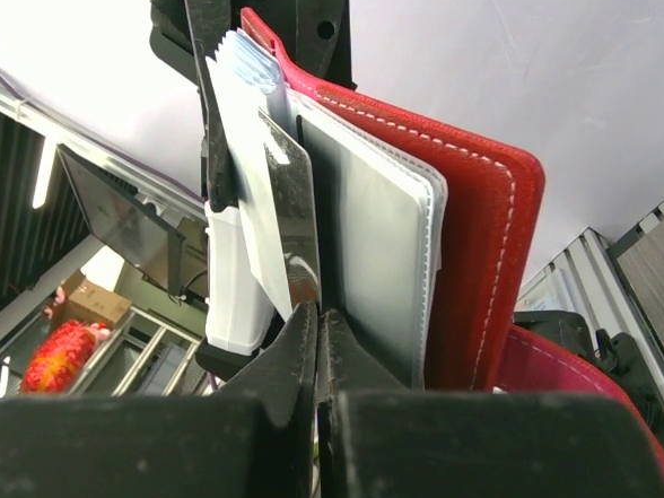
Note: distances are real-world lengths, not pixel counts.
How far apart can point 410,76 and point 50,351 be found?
12.626ft

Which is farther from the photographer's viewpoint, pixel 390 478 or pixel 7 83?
pixel 7 83

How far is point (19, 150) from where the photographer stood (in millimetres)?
3360

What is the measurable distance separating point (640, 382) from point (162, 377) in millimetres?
4155

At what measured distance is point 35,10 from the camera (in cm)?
66.5

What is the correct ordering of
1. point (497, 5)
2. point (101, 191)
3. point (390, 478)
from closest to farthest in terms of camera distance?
1. point (390, 478)
2. point (497, 5)
3. point (101, 191)

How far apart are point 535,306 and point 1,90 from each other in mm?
862

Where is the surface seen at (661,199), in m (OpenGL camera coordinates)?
(0.443, 0.067, -0.658)

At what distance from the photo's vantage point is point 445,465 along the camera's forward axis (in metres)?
0.031

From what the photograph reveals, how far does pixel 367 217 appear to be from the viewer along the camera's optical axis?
4.30 inches

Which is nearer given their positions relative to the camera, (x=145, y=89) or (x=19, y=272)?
(x=145, y=89)

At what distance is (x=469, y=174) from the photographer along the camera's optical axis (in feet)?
0.314

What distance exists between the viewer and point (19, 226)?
3.775 meters

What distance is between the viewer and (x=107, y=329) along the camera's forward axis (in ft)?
13.328

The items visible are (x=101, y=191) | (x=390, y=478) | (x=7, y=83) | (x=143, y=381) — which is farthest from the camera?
(x=143, y=381)

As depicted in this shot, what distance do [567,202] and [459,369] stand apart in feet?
2.168

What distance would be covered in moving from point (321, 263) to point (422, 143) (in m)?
0.052

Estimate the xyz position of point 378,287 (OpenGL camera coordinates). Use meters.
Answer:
(0.011, -0.009, -0.112)

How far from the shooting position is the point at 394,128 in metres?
0.107

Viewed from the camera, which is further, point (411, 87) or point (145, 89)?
point (145, 89)

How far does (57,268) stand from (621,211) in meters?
4.698

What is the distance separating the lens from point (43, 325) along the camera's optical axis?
4096 millimetres

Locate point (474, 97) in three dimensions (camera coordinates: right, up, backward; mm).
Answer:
(184, 195, -633)
